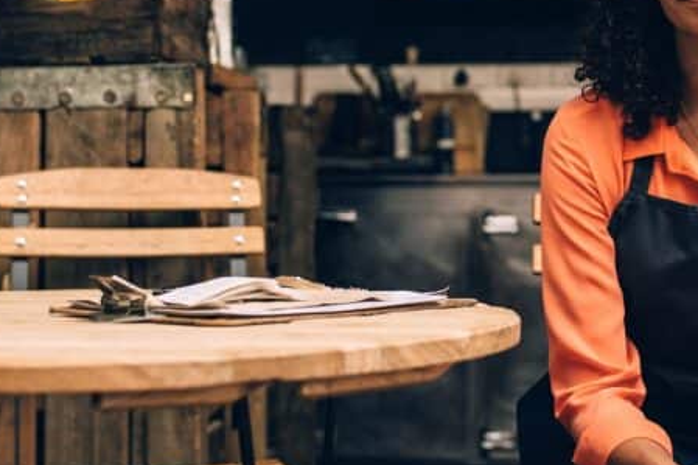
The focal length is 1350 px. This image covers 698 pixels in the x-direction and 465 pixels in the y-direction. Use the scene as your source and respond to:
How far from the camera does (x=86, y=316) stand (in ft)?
5.25

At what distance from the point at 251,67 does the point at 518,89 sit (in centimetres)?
103

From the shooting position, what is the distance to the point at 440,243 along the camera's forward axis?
432cm

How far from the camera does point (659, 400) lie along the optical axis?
66.3 inches

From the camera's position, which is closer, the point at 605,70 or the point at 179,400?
the point at 179,400

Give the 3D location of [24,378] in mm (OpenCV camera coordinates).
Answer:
(-262, 117, 1146)

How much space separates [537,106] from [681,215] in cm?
344

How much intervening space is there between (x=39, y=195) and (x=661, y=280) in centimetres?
114

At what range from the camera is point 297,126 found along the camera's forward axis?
3.44 meters

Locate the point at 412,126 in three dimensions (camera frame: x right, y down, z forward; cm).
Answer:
(22, -36, 466)

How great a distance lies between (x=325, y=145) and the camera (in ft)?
15.7

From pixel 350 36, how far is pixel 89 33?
2.56 meters

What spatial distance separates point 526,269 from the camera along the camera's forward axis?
13.9ft

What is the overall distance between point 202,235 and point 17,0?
0.75 meters

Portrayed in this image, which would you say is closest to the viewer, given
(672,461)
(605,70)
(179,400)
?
(179,400)

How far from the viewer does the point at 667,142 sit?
5.60ft

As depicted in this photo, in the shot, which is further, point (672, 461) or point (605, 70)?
point (605, 70)

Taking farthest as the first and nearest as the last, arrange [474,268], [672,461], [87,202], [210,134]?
1. [474,268]
2. [210,134]
3. [87,202]
4. [672,461]

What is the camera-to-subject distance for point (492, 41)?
202 inches

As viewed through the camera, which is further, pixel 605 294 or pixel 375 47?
pixel 375 47

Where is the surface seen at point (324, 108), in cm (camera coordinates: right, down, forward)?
(-9, -45, 486)

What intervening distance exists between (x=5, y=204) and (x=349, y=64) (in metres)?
3.00

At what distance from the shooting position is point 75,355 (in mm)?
1197
